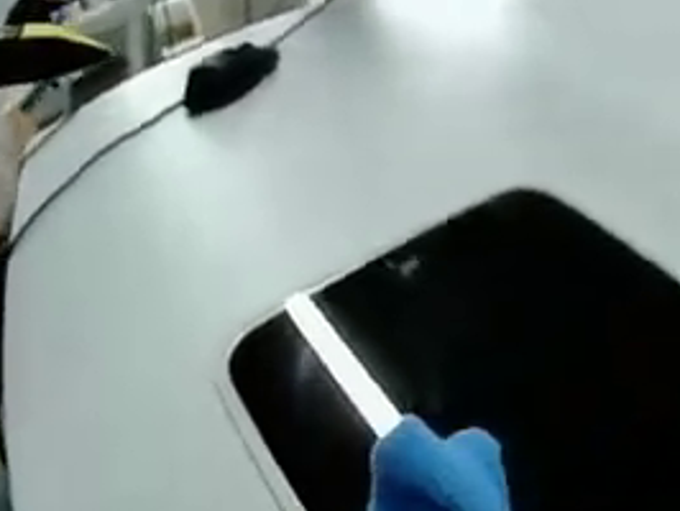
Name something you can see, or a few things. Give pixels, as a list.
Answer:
- mirror (612,461)

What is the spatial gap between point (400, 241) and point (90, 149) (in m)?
0.342

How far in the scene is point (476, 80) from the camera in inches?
13.99

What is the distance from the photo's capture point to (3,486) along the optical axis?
7.54 inches

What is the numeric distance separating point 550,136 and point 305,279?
0.158 metres

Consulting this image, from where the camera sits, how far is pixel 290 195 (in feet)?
0.932

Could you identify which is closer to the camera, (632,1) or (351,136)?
(351,136)

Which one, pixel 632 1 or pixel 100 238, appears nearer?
pixel 100 238

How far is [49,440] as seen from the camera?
0.199m

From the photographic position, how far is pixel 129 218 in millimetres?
317

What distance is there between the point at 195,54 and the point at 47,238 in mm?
335

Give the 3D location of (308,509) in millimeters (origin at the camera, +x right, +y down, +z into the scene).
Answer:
(-11, 73, 145)

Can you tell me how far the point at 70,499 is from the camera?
0.174 meters

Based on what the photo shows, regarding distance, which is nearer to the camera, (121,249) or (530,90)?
(121,249)

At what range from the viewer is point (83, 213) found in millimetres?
348

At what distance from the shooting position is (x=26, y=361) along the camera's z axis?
245 millimetres

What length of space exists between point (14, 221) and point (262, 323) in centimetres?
30.7

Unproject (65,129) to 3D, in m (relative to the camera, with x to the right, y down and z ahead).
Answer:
(-0.303, -0.155, 0.534)
